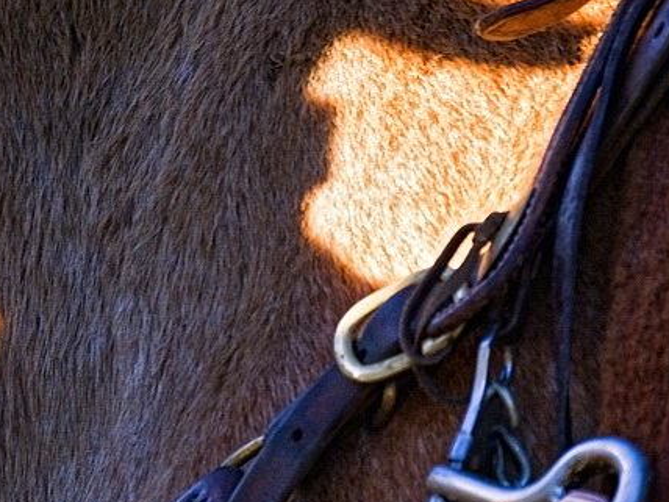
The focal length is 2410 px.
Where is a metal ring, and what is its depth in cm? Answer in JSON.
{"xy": [360, 318], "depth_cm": 85.6}
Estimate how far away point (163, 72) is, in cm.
94.3
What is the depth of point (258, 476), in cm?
86.5
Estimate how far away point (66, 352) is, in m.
0.975
